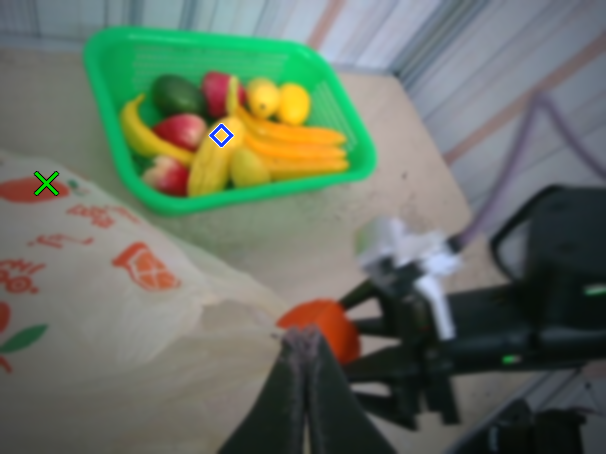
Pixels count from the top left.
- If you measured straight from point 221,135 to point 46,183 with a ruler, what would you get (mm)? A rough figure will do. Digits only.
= 211
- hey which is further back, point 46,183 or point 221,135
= point 221,135
